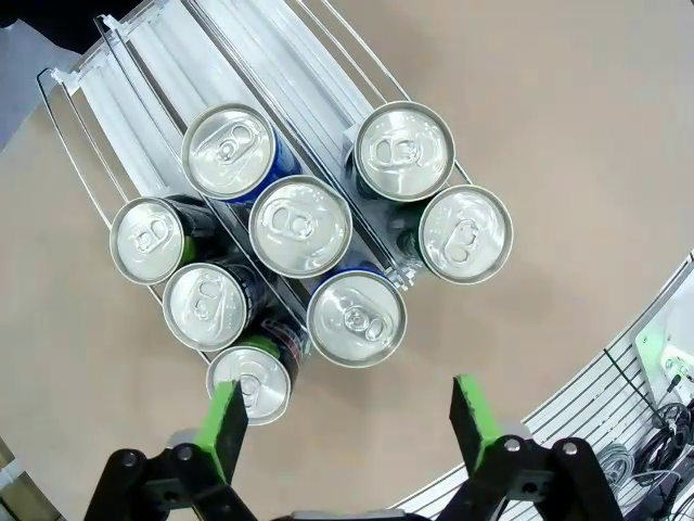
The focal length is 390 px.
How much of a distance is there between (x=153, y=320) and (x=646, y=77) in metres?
0.600

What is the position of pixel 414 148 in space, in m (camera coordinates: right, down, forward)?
(0.034, -0.058, 0.191)

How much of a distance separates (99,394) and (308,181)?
13.63 inches

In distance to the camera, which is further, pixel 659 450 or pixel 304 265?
pixel 659 450

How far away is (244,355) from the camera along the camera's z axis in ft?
0.702

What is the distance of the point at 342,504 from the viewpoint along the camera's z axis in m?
0.364

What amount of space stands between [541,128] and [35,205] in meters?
0.529

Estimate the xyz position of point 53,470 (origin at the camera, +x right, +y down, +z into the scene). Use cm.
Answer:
(-39.3, 27.6, 35.6)

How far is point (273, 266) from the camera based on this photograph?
7.57 inches

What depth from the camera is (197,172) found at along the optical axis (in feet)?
0.625

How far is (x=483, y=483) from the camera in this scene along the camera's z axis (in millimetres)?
81

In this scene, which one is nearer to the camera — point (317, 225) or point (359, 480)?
point (317, 225)

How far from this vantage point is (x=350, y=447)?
0.357 meters

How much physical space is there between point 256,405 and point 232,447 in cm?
10.6

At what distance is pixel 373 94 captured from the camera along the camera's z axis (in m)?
0.319

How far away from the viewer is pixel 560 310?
347 mm

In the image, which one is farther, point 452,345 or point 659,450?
point 659,450
